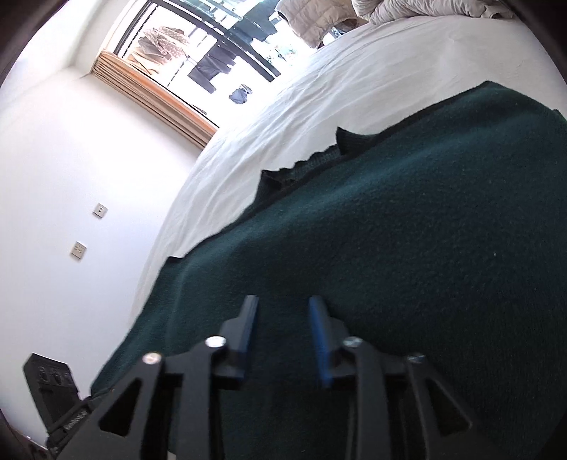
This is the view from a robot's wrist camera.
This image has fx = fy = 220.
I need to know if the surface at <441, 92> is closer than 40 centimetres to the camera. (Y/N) Y
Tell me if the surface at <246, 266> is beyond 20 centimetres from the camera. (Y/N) N
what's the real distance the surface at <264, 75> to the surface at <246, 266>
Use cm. Approximately 251.0 centimetres
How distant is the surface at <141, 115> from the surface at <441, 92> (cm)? Approximately 263.7 centimetres
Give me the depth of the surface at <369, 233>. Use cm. Approximately 12.1 centimetres
